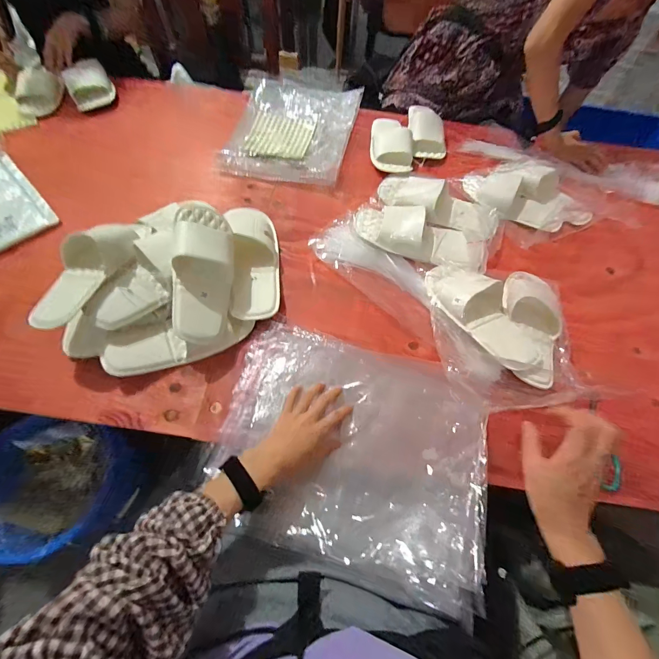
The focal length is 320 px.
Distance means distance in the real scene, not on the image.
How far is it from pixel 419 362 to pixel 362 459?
179 millimetres

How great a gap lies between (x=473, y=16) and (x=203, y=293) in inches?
37.70

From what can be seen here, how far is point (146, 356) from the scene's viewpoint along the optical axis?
51.2cm

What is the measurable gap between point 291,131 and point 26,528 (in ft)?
3.439

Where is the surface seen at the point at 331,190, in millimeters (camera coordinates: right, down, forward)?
(6, -315, 731)

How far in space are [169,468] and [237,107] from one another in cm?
110.5

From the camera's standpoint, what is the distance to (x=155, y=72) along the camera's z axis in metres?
1.117

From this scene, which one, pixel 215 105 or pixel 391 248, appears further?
pixel 215 105

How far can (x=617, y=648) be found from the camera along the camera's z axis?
0.279 metres

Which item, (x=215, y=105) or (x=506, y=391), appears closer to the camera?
(x=506, y=391)

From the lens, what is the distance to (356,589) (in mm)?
375

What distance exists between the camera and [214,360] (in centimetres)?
54.3

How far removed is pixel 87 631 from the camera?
9.95 inches

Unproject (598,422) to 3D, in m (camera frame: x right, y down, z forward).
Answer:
(0.285, 0.098, 0.332)

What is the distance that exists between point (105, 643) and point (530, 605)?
65.1 cm

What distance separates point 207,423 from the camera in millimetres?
500

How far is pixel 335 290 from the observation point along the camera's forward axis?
0.607 m

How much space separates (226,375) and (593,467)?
19.57 inches

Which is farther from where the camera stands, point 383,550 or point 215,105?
point 215,105

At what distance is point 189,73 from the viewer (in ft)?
3.011

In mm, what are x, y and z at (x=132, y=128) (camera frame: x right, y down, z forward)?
(-551, -563, 922)

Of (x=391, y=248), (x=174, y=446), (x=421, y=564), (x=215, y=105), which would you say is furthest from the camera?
(x=215, y=105)

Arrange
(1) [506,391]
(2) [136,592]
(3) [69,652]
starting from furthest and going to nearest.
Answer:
(1) [506,391] → (2) [136,592] → (3) [69,652]
